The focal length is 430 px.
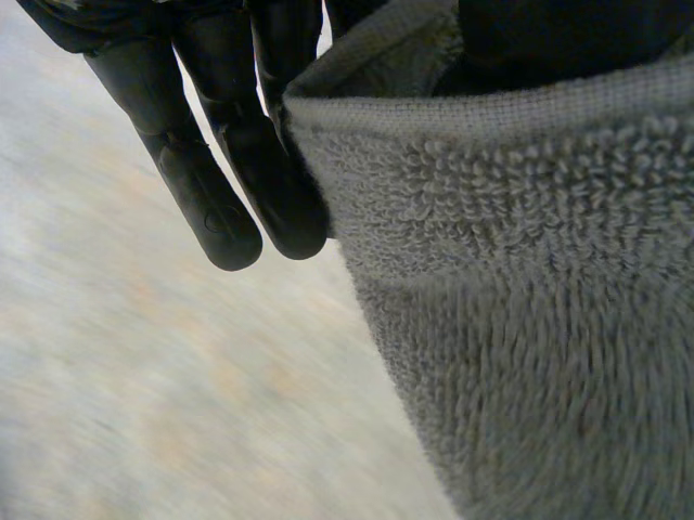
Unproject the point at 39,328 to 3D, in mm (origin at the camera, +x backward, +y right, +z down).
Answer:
(-502, -367, 78)

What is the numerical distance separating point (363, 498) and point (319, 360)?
0.157 m

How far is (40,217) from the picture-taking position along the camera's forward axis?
1.782 feet

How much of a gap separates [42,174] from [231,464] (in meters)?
0.449

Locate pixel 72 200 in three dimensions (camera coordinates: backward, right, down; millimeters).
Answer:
(-551, -360, -82)

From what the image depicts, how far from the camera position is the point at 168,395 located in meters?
0.485

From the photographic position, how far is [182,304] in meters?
0.516

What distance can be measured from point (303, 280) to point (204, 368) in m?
0.156

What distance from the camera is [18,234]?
53.5 centimetres

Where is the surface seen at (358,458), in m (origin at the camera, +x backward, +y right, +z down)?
(-0.472, 0.012, 0.218)

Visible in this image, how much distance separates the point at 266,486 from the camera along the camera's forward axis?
0.461m

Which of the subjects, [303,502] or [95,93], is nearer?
[303,502]

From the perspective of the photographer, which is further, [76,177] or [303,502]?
[76,177]

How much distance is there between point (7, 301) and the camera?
1.673 feet

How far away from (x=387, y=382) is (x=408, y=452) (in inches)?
3.09

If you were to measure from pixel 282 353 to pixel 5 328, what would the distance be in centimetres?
33.0

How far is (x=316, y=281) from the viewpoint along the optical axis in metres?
0.531

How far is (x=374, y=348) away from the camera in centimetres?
50.9

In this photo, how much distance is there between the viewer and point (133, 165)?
0.570 m

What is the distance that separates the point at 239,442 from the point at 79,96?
1.721ft
